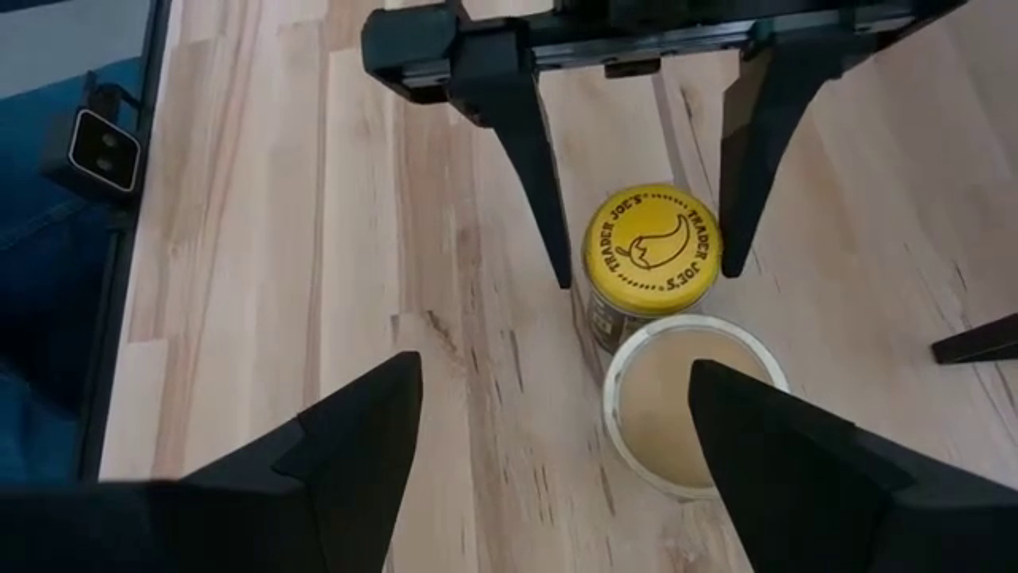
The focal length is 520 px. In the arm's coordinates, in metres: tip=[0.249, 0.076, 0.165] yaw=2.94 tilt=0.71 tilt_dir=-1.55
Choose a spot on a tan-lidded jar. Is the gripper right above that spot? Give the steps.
Tan-lidded jar: at (648, 419)
Going straight down, the gripper lands at: (593, 433)
Offset right in the picture ≈ 0.022 m
Offset up in the picture ≈ -0.003 m
Picture right, in the arm's axes = (cos(yaw), sin(yaw)) = (cos(2.94), sin(2.94)) = (-0.980, 0.200)
Picture up, in the arm's axes = (-sin(yaw), cos(yaw)) = (-0.200, -0.980)
Move = offset right · picture right + offset up · picture up = 0.022 · (-0.980, 0.200) + (-0.003) · (-0.200, -0.980) = (-0.021, 0.007) m
New position = tip + move = (0.249, 0.076) + (-0.021, 0.007) = (0.228, 0.083) m
Distance to move = √((-0.021)² + 0.007²) = 0.022 m
Lined up (within 0.02 m)? 0.022 ≥ 0.02, so no
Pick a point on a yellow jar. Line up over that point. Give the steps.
Yellow jar: at (652, 244)
Going straight down, the gripper lands at: (593, 433)
Offset right in the picture ≈ 0.028 m
Offset up in the picture ≈ 0.058 m
Picture right, in the arm's axes = (cos(yaw), sin(yaw)) = (cos(2.94), sin(2.94)) = (-0.980, 0.200)
Picture up, in the arm's axes = (-sin(yaw), cos(yaw)) = (-0.200, -0.980)
Move = offset right · picture right + offset up · picture up = 0.028 · (-0.980, 0.200) + 0.058 · (-0.200, -0.980) = (-0.039, -0.051) m
New position = tip + move = (0.249, 0.076) + (-0.039, -0.051) = (0.210, 0.025) m
Distance to move = √((-0.039)² + (-0.051)²) = 0.064 m
Lined up before the move (within 0.02 m)? 0.064 ≥ 0.02, so no
